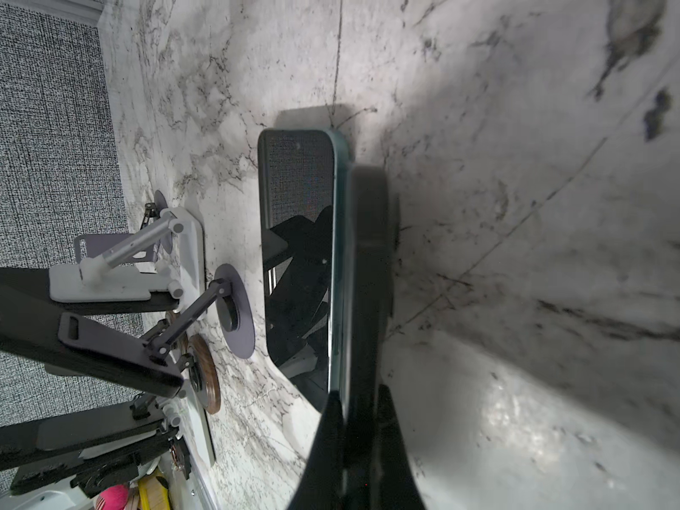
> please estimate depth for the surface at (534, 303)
8.4 cm
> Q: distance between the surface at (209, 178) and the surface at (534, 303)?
25.8 cm
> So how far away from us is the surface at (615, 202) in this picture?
6.7 cm
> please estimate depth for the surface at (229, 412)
32.9 cm
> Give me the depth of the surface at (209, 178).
25.6 cm
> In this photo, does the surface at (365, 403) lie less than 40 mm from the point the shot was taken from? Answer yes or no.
no
